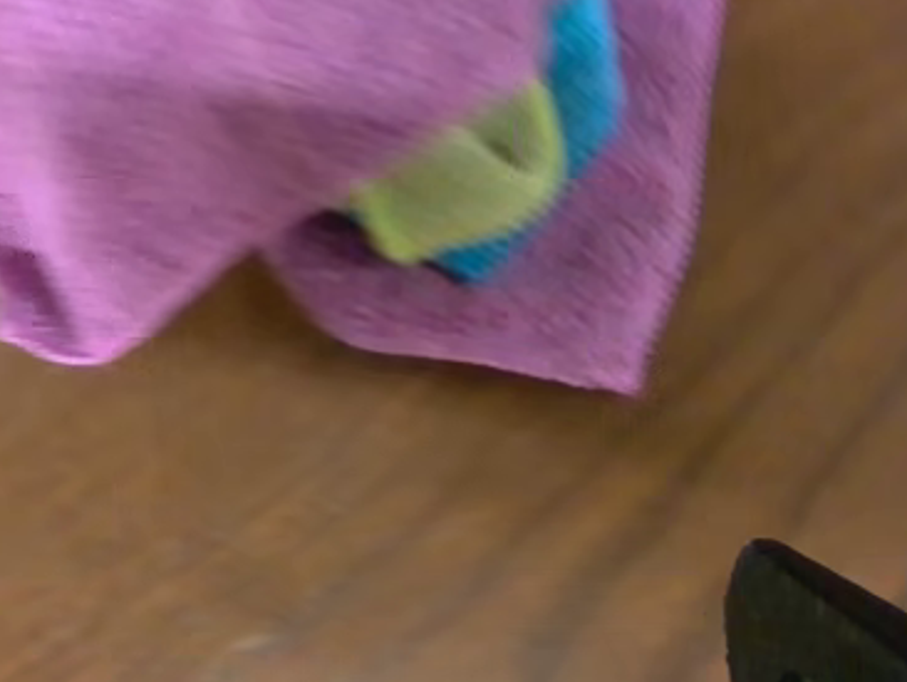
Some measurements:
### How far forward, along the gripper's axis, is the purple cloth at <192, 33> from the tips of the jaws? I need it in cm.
6.8

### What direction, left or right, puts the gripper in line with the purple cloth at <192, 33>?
left

